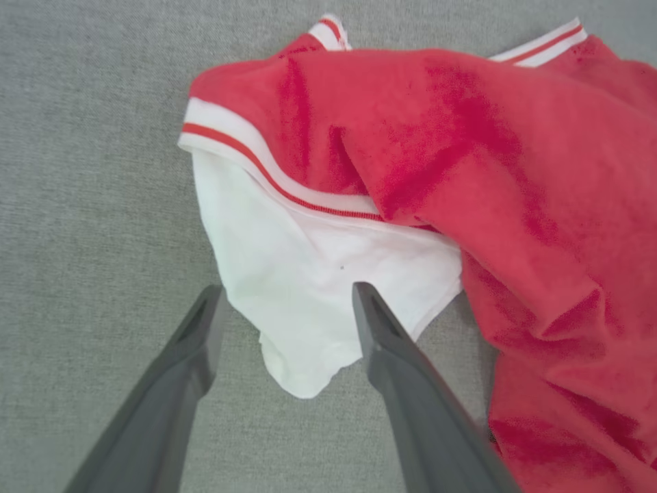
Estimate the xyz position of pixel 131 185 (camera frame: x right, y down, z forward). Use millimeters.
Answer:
(-87, -27, 139)

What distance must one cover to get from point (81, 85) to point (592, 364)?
0.248 metres

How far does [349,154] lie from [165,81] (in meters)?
0.090

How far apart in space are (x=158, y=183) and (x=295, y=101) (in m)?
0.071

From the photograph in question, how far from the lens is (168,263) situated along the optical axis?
145mm

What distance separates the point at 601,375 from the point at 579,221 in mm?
67

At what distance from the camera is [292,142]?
130 millimetres

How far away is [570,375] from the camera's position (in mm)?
150

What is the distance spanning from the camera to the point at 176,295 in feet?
0.485

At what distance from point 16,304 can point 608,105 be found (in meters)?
0.254

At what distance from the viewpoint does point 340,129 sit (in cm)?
12.8

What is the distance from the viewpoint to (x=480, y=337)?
190mm

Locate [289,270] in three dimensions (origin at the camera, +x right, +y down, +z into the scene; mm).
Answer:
(-16, 10, 132)

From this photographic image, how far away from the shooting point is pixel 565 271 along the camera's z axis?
138 millimetres

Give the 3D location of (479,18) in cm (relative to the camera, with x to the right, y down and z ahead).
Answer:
(8.1, -12.3, 18.1)

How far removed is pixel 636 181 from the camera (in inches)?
5.13

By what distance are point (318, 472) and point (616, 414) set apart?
141 mm

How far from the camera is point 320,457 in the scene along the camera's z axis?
0.581 feet
